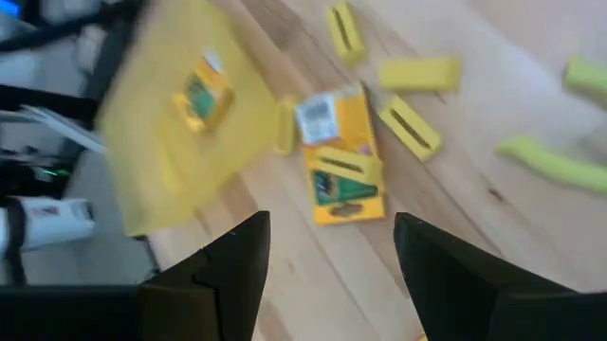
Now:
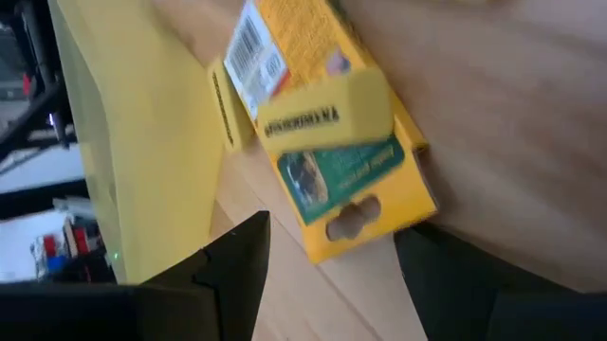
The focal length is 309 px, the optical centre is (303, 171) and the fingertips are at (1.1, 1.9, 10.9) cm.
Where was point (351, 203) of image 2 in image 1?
[349, 203]
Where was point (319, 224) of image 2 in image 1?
[327, 207]
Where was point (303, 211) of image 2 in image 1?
[319, 199]
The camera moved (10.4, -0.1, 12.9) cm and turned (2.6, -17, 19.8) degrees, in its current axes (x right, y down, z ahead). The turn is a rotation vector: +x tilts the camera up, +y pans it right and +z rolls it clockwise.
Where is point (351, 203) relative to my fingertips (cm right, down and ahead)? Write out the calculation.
Match in image 1: (349, 203)
Lens distortion: small
Without the rotation = (349, 203) rotated by (-2.6, 17, -19.8) degrees = (461, 185)
Shift in x = 461 - 351 = 110 px
Pixels from centre = 461 - 303 = 158 px
Depth = (focal length * move right - pixels from centre * move ahead) / shift = (309 * 10.4 - 158 * 12.9) / 110 = (3213.6 - 2038.2) / 110 = 1175.4 / 110 = 10.7 cm
Right of the camera = (x - centre x) * depth / focal length = (351 - 303) * 10.7 / 309 = 1.7 cm
Down from the camera = (y - centre y) * depth / focal length = (203 - 171) * 10.7 / 309 = 1.1 cm
Offset = (right, down, depth) - fingertips = (1.7, 1.1, 10.7) - (1.1, 1.9, 10.9) = (0.6, -0.8, -0.2) cm
Would the fingertips close on that exact spot? yes
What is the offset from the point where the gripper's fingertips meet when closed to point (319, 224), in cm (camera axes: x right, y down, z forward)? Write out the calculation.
Match in image 1: (327, 207)
Lens distortion: small
Without the rotation = (327, 207) rotated by (-2.6, 17, -19.8) degrees = (438, 197)
Shift in x = 438 - 319 = 119 px
Pixels from centre = 438 - 303 = 135 px
Depth = (focal length * move right - pixels from centre * move ahead) / shift = (309 * 10.4 - 135 * 12.9) / 119 = (3213.6 - 1741.5) / 119 = 1472.1 / 119 = 12.4 cm
Right of the camera = (x - centre x) * depth / focal length = (319 - 303) * 12.4 / 309 = 0.6 cm
Down from the camera = (y - centre y) * depth / focal length = (224 - 171) * 12.4 / 309 = 2.1 cm
Offset = (right, down, depth) - fingertips = (0.6, 2.1, 12.4) - (1.1, 1.9, 10.9) = (-0.5, 0.2, 1.5) cm
Would the fingertips close on that exact spot? maybe
